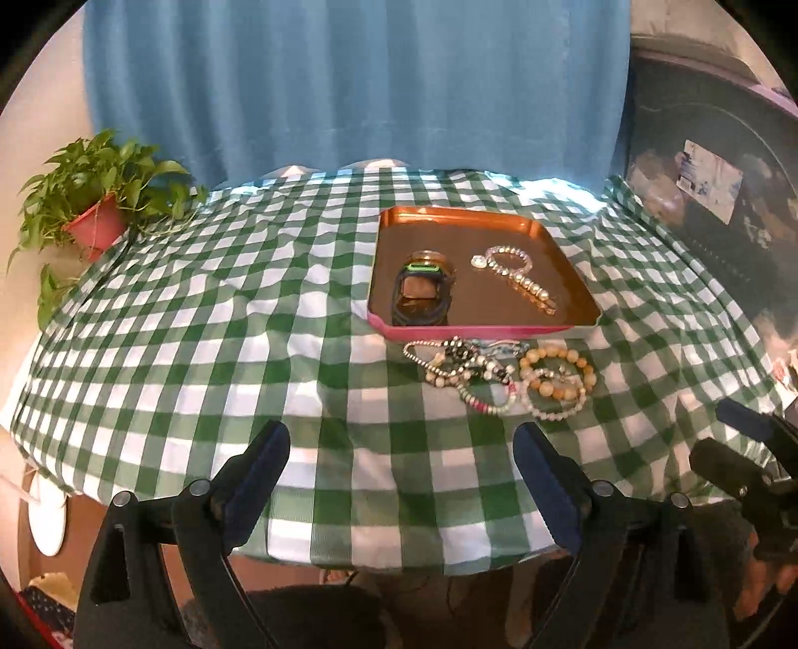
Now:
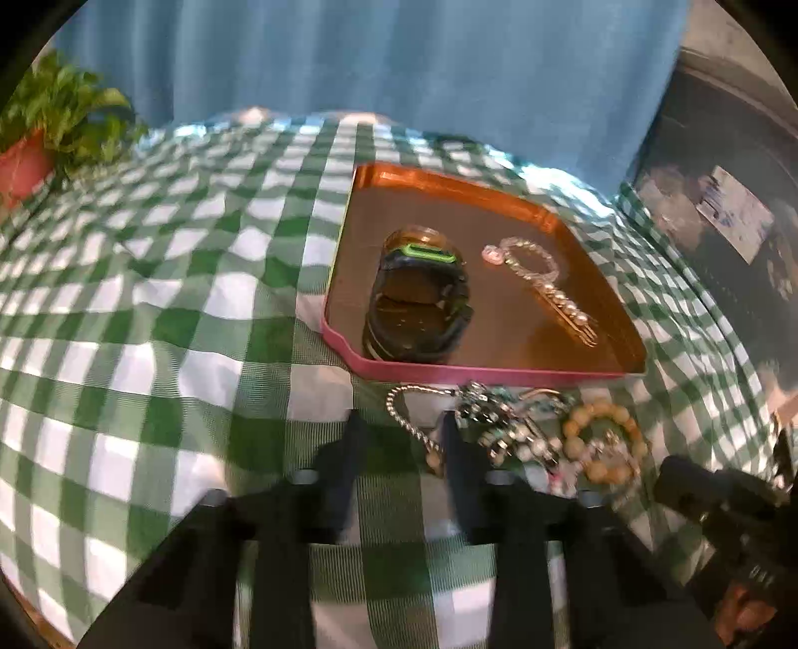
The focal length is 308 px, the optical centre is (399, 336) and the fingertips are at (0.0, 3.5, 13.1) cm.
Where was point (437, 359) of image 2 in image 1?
[431, 324]
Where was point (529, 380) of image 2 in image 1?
[496, 333]
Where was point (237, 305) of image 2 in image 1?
[316, 309]
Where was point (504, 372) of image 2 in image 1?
[477, 329]
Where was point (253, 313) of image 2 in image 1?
[327, 312]
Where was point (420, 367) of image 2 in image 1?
[423, 329]
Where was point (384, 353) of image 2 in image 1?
[402, 324]
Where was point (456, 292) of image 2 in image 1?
[442, 288]
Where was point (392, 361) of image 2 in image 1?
[406, 327]
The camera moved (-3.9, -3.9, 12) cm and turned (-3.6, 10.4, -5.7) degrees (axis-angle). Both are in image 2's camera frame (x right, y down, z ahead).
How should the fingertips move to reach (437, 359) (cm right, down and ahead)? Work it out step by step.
Match in image 1: (431, 324)
Lens distortion: small
Without the rotation = (431, 324) rotated by (3.6, -10.4, 5.7) degrees = (377, 305)
Shift in x = 377 − 437 = -60 px
Pixels from centre = 377 − 399 = -22 px
Depth = (focal length × move right − pixels from centre × move ahead) ÷ shift = (308 × (-3.9) − (-22) × 12) ÷ (-60) = (-1201.2 − (-264)) ÷ (-60) = -937.2 ÷ (-60) = 15.6 cm
Right of the camera = (x − centre x) × depth ÷ focal length = (437 − 399) × 15.6 ÷ 308 = 1.9 cm
Down from the camera = (y − centre y) × depth ÷ focal length = (359 − 336) × 15.6 ÷ 308 = 1.2 cm
From the fingertips = (right, down, depth) − fingertips = (1.9, 1.2, 15.6) − (0.0, 3.5, 13.1) = (1.9, -2.3, 2.5) cm
Between the fingers? no
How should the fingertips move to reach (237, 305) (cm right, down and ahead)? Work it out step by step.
Match in image 1: (316, 309)
Lens distortion: significant, but it mostly cancels in the depth
Without the rotation = (316, 309) rotated by (3.6, -10.4, 5.7) degrees = (256, 275)
Shift in y = 275 − 305 = -30 px
Pixels from centre = 275 − 336 = -61 px
Depth = (focal length × move down − pixels from centre × move ahead) ÷ shift = (308 × (-3.9) − (-61) × 12) ÷ (-30) = (-1201.2 − (-732)) ÷ (-30) = -469.2 ÷ (-30) = 15.6 cm
Right of the camera ≈ -9.2 cm
Down from the camera ≈ -1.8 cm
From the fingertips = (right, down, depth) − fingertips = (-9.2, -1.8, 15.6) − (0.0, 3.5, 13.1) = (-9.2, -5.3, 2.5) cm
Between the fingers? no
